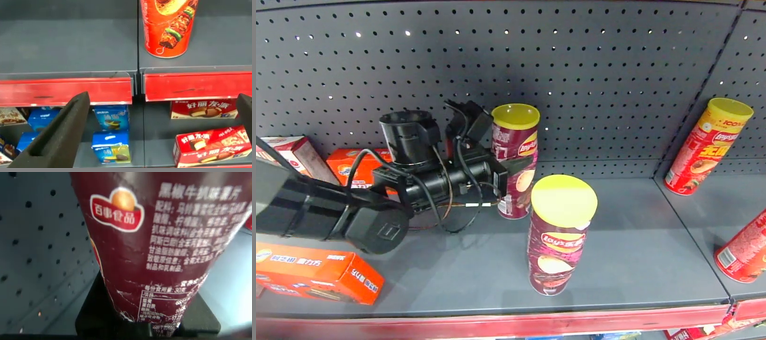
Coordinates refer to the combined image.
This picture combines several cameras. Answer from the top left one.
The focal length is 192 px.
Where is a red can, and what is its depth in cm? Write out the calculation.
Location: (166, 25)
Opposite edges: (144, 28), (191, 28)
Span in the image = 191 - 144 = 47 px
True span: about 6.7 cm
Depth = focal length * true span / span in the image = 192 * 6.7 / 47 = 27.4 cm
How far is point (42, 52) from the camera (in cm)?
29.9
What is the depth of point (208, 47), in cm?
31.1
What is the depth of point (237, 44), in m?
0.314
